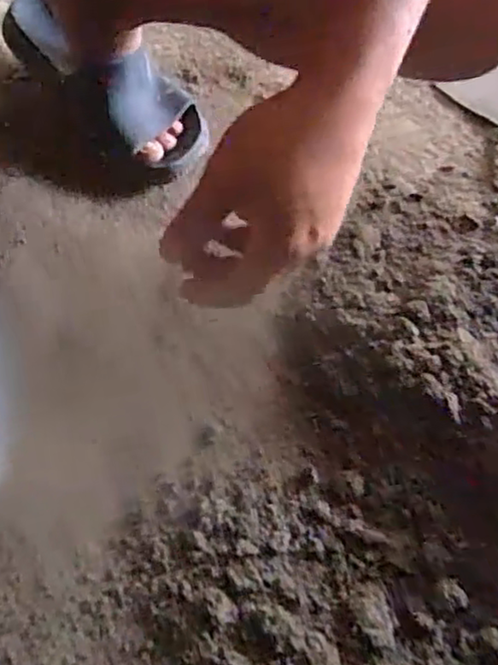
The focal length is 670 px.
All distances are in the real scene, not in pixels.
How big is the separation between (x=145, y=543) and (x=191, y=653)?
7.6 cm

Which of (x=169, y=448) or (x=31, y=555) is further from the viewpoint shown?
(x=169, y=448)

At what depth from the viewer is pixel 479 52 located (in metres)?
0.473

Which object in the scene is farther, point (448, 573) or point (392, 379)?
point (392, 379)

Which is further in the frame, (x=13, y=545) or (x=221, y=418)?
(x=221, y=418)

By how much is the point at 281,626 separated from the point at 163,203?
39.1 cm

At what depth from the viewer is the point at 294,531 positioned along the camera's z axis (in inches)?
20.26

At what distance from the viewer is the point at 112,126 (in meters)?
0.633

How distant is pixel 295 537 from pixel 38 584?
183mm

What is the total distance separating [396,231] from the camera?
660 mm

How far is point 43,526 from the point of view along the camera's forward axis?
1.642 feet

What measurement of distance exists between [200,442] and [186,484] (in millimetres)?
35

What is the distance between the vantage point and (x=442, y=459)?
0.529 m

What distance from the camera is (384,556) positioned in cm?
51.2

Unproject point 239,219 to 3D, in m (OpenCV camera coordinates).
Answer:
(-0.006, -0.065, 0.370)

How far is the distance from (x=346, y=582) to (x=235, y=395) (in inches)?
6.22

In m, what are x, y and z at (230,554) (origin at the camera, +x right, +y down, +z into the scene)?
(-0.016, 0.153, 0.501)

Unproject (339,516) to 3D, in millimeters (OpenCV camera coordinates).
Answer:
(64, 132, 524)

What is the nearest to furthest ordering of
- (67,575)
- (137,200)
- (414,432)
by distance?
(67,575), (414,432), (137,200)

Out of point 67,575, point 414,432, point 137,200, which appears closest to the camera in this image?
point 67,575

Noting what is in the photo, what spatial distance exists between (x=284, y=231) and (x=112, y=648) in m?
0.303

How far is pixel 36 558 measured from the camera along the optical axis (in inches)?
19.27

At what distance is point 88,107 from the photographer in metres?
0.632
